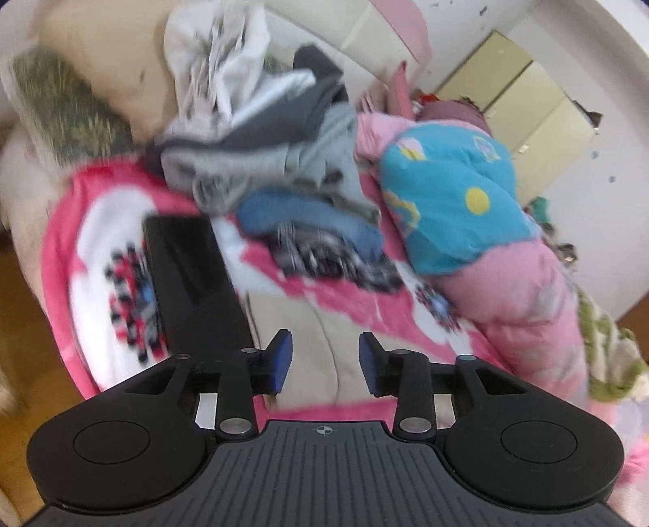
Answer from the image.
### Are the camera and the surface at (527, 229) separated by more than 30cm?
yep

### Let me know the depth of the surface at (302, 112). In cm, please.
24.0

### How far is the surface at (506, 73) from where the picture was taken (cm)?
150.7

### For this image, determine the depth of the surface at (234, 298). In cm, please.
27.1

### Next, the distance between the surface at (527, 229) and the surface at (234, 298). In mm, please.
638

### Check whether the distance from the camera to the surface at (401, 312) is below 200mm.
nope

